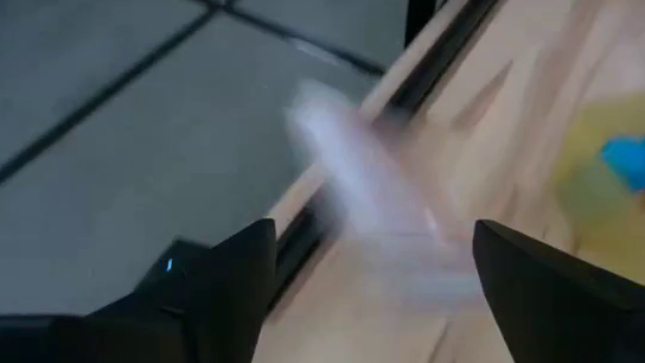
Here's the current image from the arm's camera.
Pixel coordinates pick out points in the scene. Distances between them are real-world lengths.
Going straight from the point at (200, 0) to the point at (383, 310) covers 211 cm.
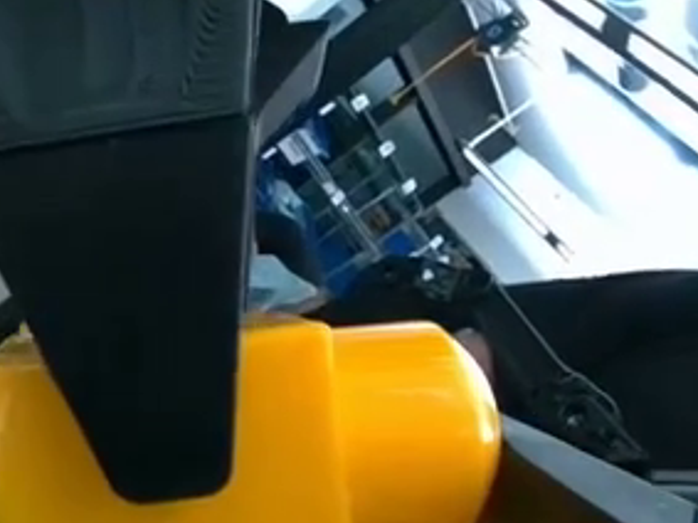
Going straight from the point at (445, 393) to the point at (383, 341) covers 1 cm.
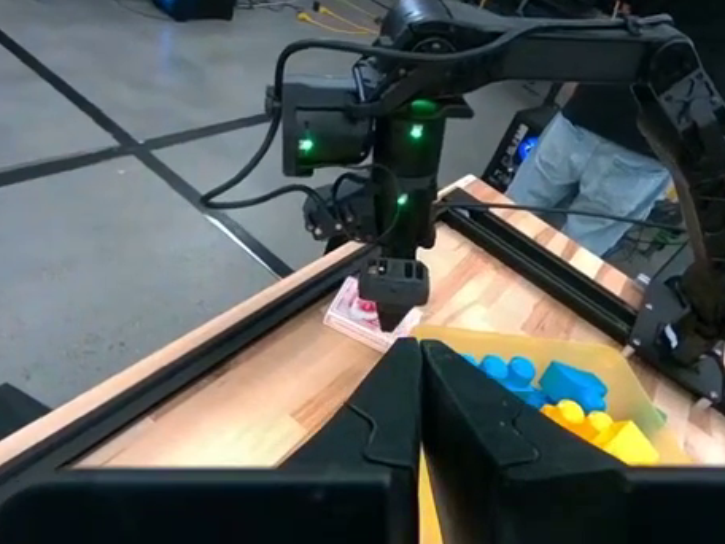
Going straight from the point at (719, 59) to the point at (371, 398) covers 144 cm.
